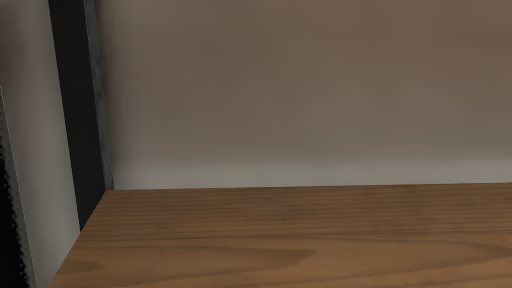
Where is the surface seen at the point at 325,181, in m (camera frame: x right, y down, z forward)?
(0.092, 0.049, 0.577)

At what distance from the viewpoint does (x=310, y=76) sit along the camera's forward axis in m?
0.529

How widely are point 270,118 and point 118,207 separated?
8.16 inches

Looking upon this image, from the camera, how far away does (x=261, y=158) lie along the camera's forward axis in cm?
56.0

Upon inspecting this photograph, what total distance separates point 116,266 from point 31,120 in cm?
25.8

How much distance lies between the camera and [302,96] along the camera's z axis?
21.13 inches

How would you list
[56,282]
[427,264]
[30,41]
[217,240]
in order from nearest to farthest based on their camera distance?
[56,282] < [427,264] < [217,240] < [30,41]

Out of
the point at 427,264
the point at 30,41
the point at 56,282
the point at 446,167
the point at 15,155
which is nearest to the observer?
the point at 56,282

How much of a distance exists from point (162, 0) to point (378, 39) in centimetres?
25.5

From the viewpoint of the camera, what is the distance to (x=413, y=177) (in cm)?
58.3

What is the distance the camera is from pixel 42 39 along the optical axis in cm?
49.5

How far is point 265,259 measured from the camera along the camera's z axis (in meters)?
0.375

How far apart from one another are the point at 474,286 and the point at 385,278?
6.8cm

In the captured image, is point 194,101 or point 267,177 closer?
point 194,101

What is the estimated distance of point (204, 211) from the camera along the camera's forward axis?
17.95 inches

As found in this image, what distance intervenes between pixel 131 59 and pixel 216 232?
231 millimetres

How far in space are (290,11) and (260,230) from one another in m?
0.252

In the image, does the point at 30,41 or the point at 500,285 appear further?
the point at 30,41

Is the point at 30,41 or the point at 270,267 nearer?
the point at 270,267

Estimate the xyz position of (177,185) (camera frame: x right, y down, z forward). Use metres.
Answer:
(-0.101, 0.054, 0.565)

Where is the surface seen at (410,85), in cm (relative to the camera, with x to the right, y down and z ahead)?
(19.1, -7.2, 54.1)

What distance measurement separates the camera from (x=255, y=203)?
47.4cm

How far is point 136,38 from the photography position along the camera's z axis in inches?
19.75
